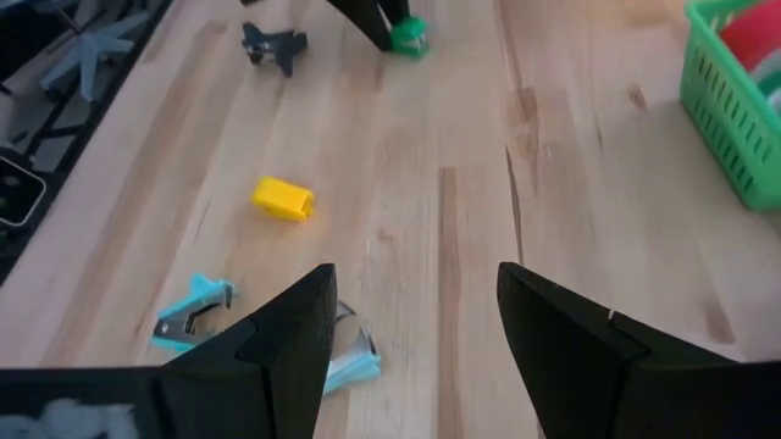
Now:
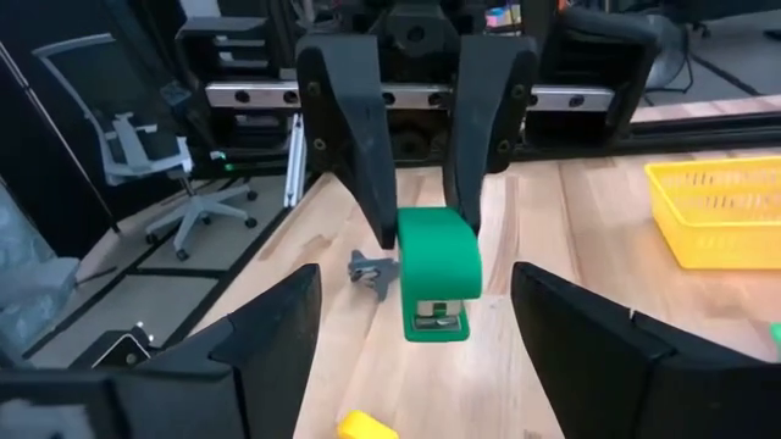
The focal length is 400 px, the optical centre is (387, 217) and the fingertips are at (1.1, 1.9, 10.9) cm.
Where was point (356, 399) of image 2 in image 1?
[270, 170]
